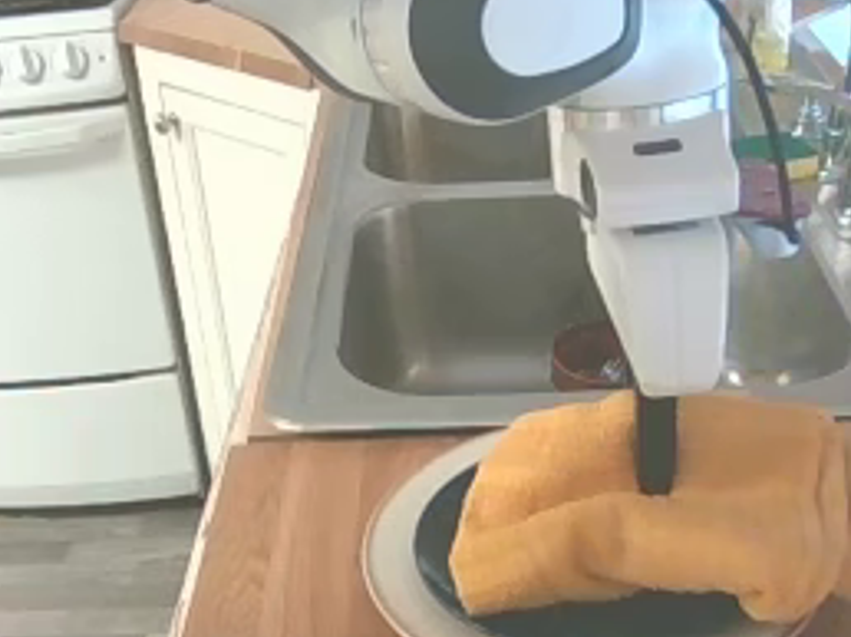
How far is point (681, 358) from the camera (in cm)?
58.6
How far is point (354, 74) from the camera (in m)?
0.619
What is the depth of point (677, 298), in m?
0.578
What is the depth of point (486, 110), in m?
0.559
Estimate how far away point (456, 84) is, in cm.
54.9
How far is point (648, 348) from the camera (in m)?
0.586
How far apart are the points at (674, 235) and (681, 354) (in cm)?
5.4
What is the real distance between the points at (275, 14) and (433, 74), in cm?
12.0
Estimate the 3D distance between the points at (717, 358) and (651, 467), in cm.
13.6
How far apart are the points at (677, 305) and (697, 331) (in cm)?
1.6
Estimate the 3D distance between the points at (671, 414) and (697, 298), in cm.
12.5
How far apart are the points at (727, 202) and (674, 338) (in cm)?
6.3
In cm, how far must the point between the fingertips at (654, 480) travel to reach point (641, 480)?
1.3
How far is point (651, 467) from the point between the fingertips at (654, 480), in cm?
1.7
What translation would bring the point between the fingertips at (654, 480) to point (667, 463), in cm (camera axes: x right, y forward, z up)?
0.3, -1.6, 1.0
